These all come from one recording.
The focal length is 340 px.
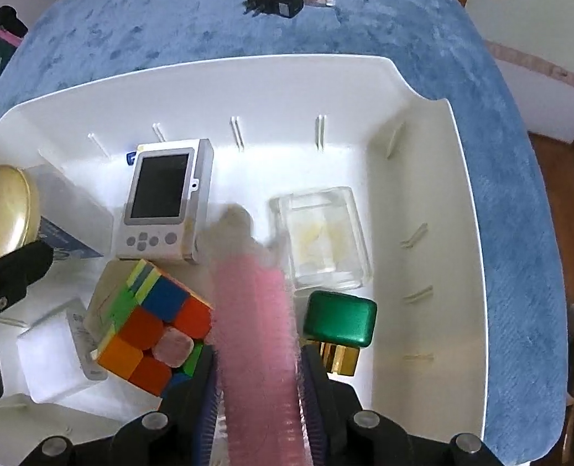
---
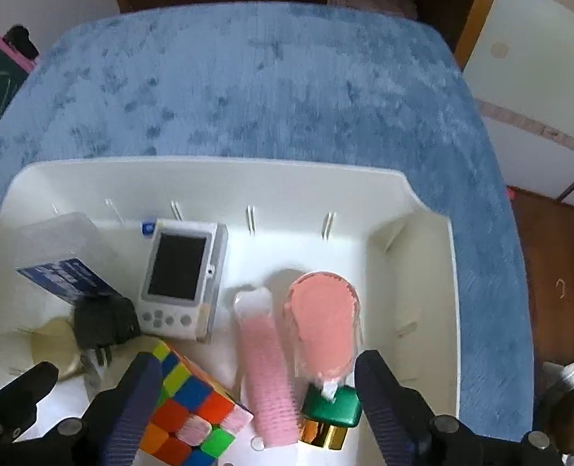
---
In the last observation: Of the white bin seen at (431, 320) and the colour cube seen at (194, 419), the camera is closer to the colour cube.
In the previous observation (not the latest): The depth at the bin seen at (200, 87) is nineteen centimetres.
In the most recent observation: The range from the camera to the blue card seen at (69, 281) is nineteen centimetres.
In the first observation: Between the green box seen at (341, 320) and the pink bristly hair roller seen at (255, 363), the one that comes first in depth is the pink bristly hair roller.
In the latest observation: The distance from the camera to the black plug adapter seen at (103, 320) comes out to twenty centimetres.
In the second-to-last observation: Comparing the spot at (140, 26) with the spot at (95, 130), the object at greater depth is the spot at (140, 26).
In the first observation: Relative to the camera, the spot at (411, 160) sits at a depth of twenty centimetres.
